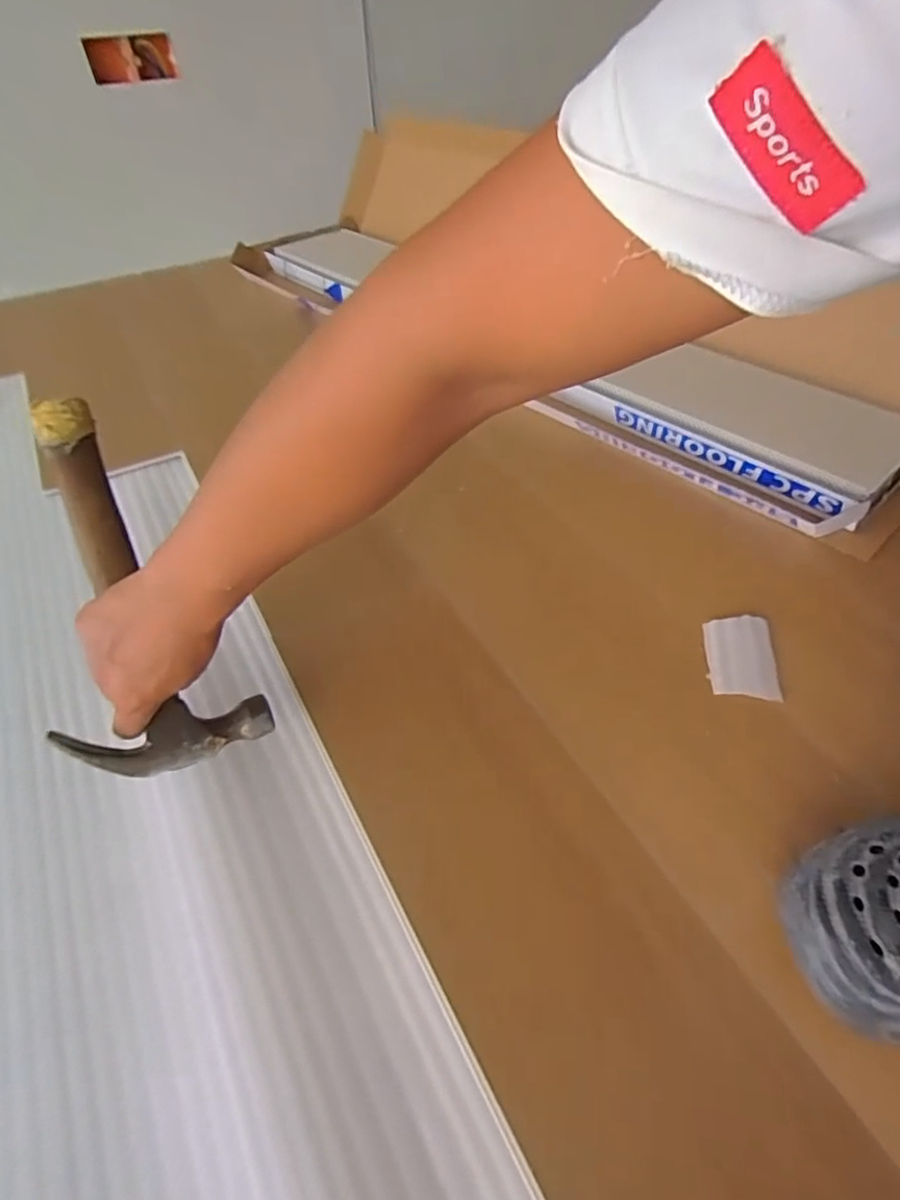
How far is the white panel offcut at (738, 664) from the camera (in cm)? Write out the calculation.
Edges: (747, 614), (747, 697)
True size across the line of sight: about 7.8 cm
Apparent size = 697 - 614 = 83 px
Focal length: about 620 px
Distance from the camera = focal length * true size / apparent size = 620 * 7.8 / 83 = 58.3 cm
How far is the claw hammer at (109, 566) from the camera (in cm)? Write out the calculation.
Edges: (33, 404), (237, 741)
True size across the line of sight: about 28.6 cm
Apparent size = sqrt((237 - 33)^2 + (741 - 404)^2) = 394 px
Distance from the camera = focal length * true size / apparent size = 620 * 28.6 / 394 = 45.0 cm
